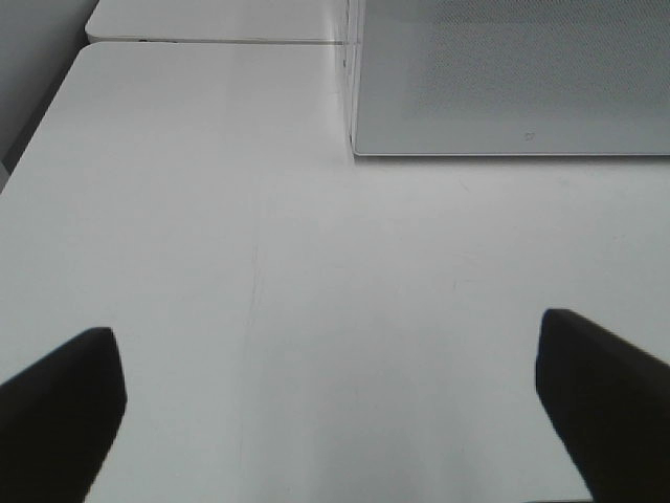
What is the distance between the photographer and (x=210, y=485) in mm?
338

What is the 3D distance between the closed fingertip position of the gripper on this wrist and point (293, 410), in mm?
270

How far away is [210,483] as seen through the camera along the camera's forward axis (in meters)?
0.338

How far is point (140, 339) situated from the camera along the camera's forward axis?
1.336ft

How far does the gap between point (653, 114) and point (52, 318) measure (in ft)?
1.896

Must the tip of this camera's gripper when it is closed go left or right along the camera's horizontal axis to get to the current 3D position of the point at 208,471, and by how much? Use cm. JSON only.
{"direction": "left", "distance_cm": 8.2}

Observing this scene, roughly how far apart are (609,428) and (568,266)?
0.395m

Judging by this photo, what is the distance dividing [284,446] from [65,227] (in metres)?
0.292

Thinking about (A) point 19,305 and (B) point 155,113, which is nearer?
(A) point 19,305

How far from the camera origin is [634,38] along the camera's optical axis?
1.475 feet

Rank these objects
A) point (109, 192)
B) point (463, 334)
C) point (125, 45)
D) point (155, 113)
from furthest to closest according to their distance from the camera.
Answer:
1. point (125, 45)
2. point (155, 113)
3. point (109, 192)
4. point (463, 334)

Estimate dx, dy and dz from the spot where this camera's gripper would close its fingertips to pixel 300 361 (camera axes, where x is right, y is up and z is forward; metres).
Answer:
(-0.024, -0.069, 0.275)

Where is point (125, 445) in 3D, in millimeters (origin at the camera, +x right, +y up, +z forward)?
(-141, -147, 354)

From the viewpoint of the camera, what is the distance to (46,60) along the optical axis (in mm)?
672

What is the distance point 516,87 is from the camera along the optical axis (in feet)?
1.583

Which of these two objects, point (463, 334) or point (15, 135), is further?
point (15, 135)

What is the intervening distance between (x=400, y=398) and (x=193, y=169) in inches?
12.34

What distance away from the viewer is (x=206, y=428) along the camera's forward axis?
0.362 metres

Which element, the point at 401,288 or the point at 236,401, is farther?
the point at 401,288

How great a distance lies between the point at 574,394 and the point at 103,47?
740 mm

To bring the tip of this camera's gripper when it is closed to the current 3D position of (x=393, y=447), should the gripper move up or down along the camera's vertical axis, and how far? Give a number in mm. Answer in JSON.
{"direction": "down", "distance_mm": 117}

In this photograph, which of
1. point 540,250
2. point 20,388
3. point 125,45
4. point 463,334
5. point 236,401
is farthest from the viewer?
point 125,45

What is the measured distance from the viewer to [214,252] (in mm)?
466

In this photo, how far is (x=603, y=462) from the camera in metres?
0.098

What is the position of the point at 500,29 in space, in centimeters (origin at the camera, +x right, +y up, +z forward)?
(14.2, 16.8, 44.0)

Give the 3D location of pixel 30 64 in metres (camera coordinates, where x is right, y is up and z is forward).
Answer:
(-0.372, 0.202, 0.643)
